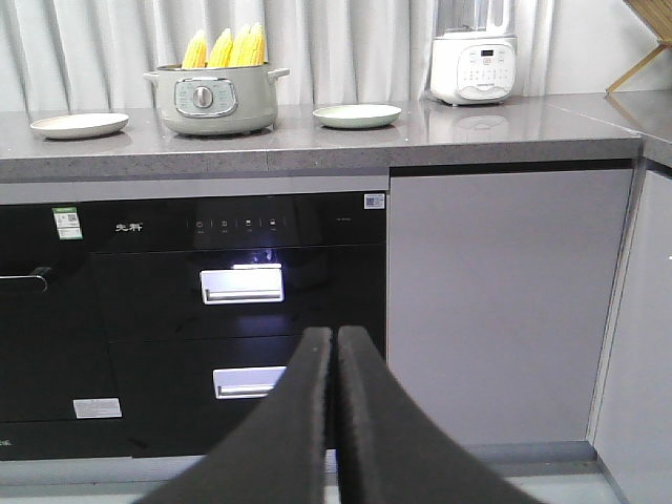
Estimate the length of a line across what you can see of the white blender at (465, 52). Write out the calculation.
Actual size ~ 21.4 cm
Edges: (433, 52), (515, 52)
Size in pixels = 515 - 433 = 82 px
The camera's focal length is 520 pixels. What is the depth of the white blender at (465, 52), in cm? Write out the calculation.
Depth = focal length * actual size / size in pixels = 520 * 21.4 / 82 = 135.7 cm
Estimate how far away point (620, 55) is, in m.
1.519
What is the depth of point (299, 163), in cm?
96.8
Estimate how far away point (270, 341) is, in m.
1.135
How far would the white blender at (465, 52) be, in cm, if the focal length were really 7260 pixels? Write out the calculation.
Depth = focal length * actual size / size in pixels = 7260 * 21.4 / 82 = 1894.7 cm
